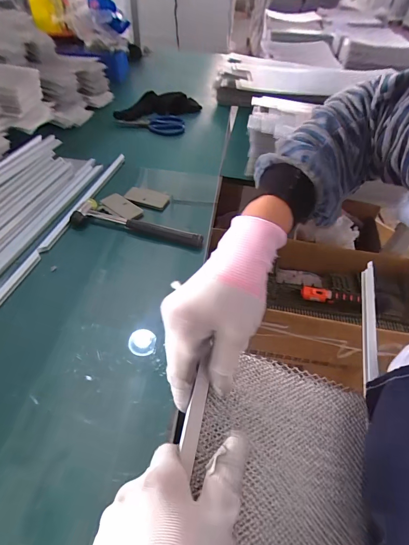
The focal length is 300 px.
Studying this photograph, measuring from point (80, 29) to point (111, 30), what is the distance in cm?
11.4

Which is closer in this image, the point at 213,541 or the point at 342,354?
the point at 213,541

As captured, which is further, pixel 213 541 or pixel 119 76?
pixel 119 76

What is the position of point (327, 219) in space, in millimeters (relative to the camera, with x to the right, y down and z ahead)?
(115, -49, 282)

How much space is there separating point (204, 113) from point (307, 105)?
1.237 ft

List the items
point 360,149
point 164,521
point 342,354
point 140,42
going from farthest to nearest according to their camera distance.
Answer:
1. point 140,42
2. point 342,354
3. point 360,149
4. point 164,521

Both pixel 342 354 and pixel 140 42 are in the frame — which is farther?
pixel 140 42

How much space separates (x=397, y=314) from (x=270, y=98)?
0.67m

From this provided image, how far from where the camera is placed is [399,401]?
21.9cm

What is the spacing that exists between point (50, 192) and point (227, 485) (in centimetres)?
62.3

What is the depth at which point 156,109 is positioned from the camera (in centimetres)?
99.1

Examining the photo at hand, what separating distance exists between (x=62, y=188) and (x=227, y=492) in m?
0.63

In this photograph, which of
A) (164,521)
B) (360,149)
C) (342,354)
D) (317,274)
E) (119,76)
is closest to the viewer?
(164,521)

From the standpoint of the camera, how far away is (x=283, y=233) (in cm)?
24.2

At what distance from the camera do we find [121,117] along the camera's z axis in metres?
0.90

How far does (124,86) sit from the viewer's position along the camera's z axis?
128.3 cm

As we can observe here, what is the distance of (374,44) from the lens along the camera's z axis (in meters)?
1.74

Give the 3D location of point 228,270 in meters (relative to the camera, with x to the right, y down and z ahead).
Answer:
(0.017, -0.001, 0.220)

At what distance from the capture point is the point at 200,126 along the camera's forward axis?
931 millimetres

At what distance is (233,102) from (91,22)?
603 mm

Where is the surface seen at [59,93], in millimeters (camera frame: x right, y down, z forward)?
(-381, -471, 790)

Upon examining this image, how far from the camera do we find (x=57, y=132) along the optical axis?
840 millimetres

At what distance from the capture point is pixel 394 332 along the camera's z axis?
685 millimetres
